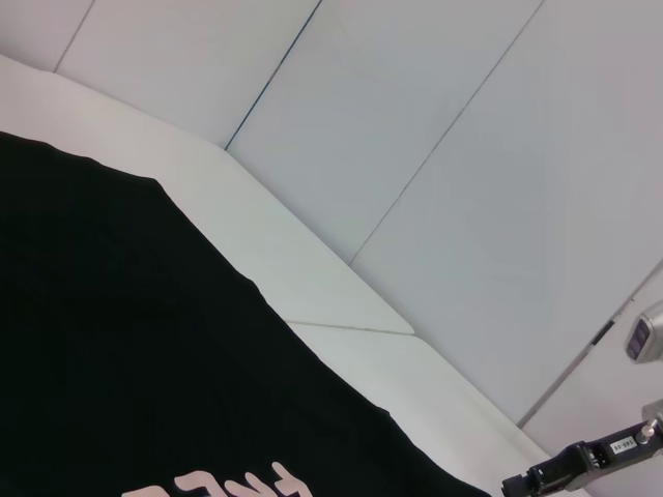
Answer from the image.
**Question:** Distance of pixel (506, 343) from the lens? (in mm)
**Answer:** roughly 958 millimeters

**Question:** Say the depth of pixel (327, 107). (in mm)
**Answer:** roughly 1155 millimeters

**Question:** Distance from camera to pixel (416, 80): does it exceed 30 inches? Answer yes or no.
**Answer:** yes

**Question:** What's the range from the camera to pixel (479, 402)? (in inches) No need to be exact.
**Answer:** roughly 36 inches

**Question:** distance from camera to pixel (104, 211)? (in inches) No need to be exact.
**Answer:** roughly 25 inches

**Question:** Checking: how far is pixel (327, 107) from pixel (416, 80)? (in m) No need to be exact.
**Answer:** roughly 0.18 meters

